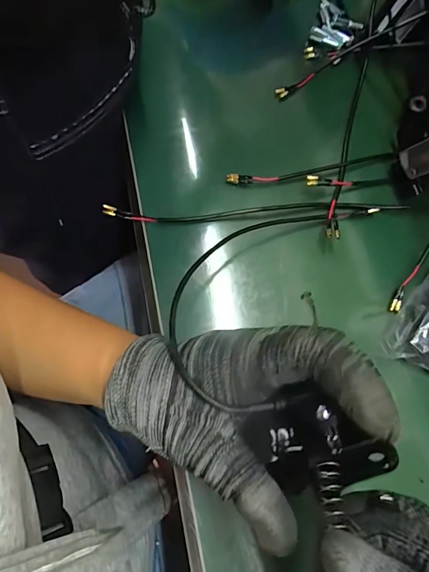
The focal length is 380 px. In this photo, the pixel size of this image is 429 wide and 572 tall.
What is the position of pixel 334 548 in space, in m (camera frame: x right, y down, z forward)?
(0.044, 0.097, 0.141)

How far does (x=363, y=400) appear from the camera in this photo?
0.161 metres

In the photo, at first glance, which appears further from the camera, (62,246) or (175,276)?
(62,246)

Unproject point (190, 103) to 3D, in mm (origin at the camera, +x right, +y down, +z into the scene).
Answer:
(-37, -274, 575)

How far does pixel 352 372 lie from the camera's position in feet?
0.540

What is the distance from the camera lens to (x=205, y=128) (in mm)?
637

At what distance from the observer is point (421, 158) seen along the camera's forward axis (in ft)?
1.093

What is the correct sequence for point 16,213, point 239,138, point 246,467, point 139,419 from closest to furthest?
1. point 246,467
2. point 139,419
3. point 16,213
4. point 239,138

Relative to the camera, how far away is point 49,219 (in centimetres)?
37.0

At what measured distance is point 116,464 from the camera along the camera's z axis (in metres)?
0.322

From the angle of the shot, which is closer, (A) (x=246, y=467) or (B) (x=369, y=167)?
(A) (x=246, y=467)

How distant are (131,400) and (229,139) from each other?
549mm

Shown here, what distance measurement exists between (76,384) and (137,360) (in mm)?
48

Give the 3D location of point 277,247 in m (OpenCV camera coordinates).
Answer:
(0.056, -0.034, 0.337)

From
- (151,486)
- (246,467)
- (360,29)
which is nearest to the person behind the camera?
(246,467)

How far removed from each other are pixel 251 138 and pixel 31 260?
41.8 centimetres

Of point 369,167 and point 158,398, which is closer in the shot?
point 158,398

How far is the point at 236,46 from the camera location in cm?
55.3

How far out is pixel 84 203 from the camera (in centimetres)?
36.9

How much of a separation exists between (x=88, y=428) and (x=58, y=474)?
0.244 feet

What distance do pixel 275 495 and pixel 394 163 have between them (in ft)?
1.001

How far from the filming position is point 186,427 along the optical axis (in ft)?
0.629

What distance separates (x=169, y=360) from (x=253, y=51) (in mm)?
531
